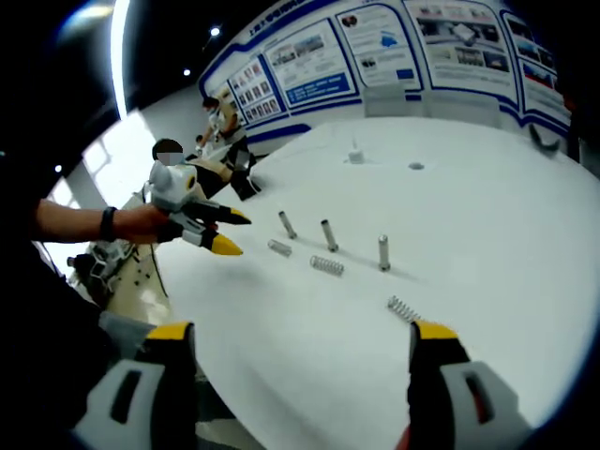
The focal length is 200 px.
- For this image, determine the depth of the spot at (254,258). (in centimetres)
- Around 36.7cm.
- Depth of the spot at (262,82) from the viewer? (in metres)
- Somewhere near 2.360m.
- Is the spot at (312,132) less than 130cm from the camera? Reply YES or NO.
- YES
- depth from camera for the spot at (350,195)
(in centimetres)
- It's 41.4cm away.
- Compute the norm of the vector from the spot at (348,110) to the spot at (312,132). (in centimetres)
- It comes to 149.0cm.
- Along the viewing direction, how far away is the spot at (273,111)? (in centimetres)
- It's roughly 272.2cm from the lens.
